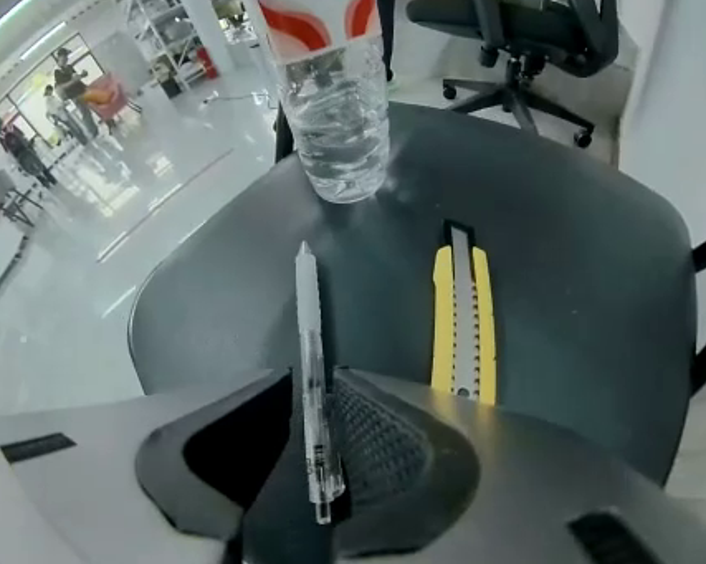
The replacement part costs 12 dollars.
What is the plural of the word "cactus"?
Cacti or cactuses
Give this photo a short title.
Items on a dark chair seat
Distance from camera to the bottle near column 328, row 45: does it exceed 15 cm?
No
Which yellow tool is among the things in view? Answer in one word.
Cutter
Between the spot at column 119, row 111 and the knife near column 463, row 316, what's closest to the camera?
The knife near column 463, row 316
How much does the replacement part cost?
The replacement part costs 12 dollars.
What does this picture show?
A gripper is held above a dark seat with a pen, a yellow utility knife and a clear bottle on it, in a bright room with people in the background.
